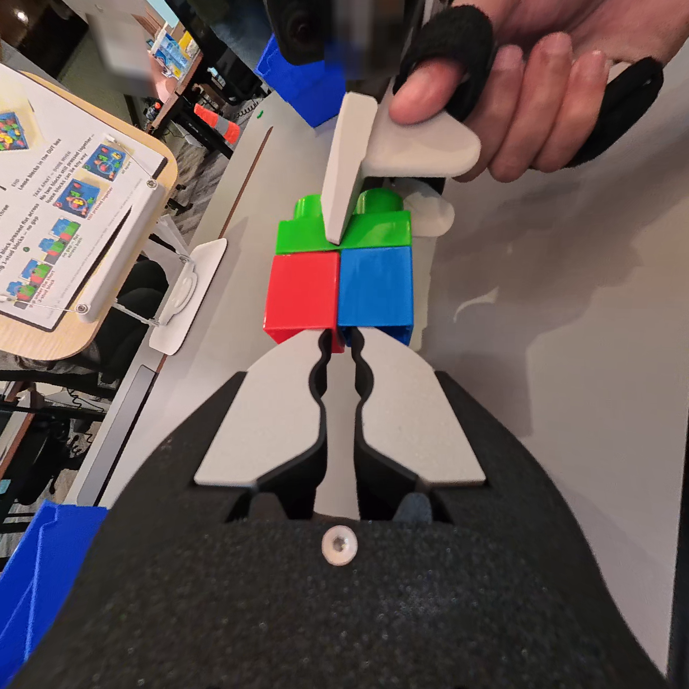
Prompt: Determine whether the printed instruction sheet @ (63,209) or the red block @ (301,294) is closer to the camera.
A) the red block
B) the printed instruction sheet
Response: A)

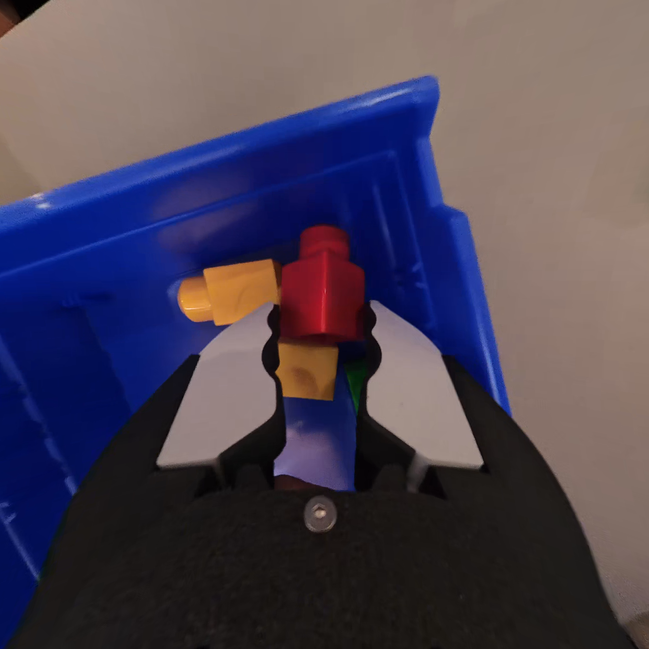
Prompt: Determine whether the blue bin @ (210,196) or the red one-stud block @ (321,298) is closer to the camera.
A) the red one-stud block
B) the blue bin
Response: B)

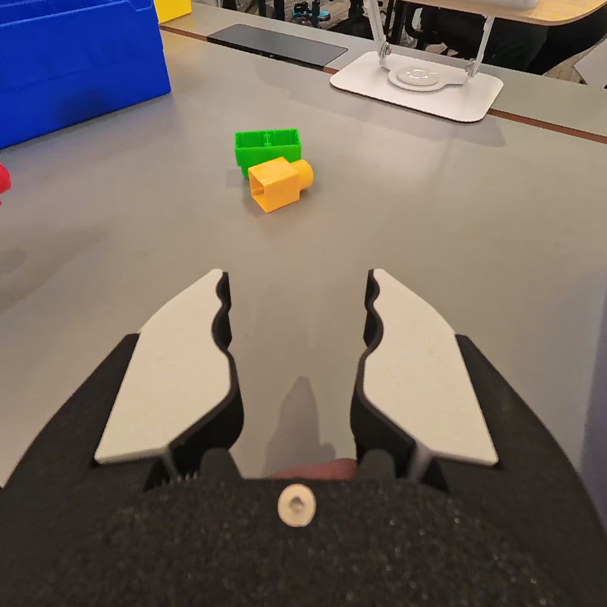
Prompt: Determine whether the dark flat panel @ (277,43) or the blue bin @ (46,55) is closer to the camera.
A) the dark flat panel
B) the blue bin
Response: B)

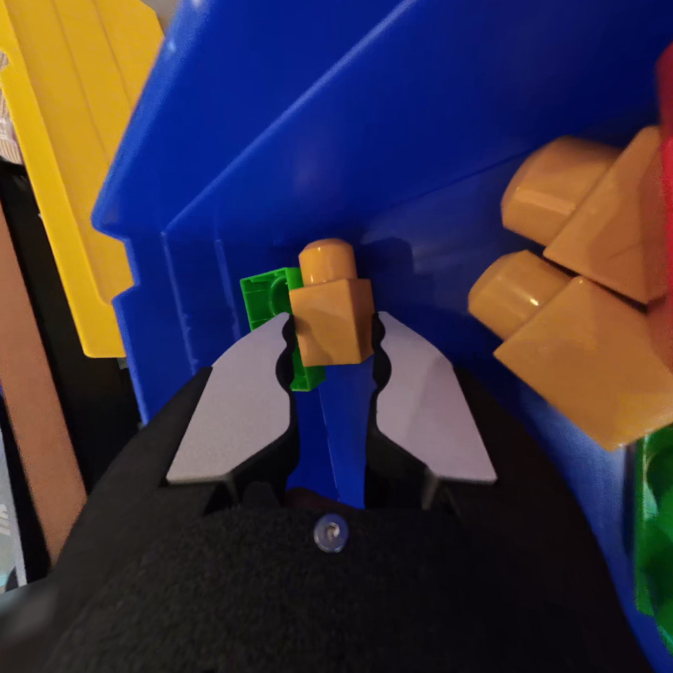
Prompt: Determine whether the tan one-stud block @ (329,324) or pixel (429,357) is closer to the camera.
A) the tan one-stud block @ (329,324)
B) pixel (429,357)
Response: B)

